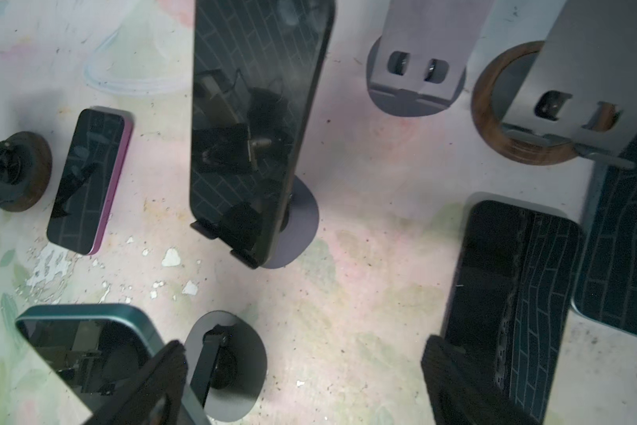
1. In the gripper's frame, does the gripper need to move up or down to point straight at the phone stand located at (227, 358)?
down
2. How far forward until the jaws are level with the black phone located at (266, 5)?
0.071 m
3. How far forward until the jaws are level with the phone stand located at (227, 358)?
0.090 m
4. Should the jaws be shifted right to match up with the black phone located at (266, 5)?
no
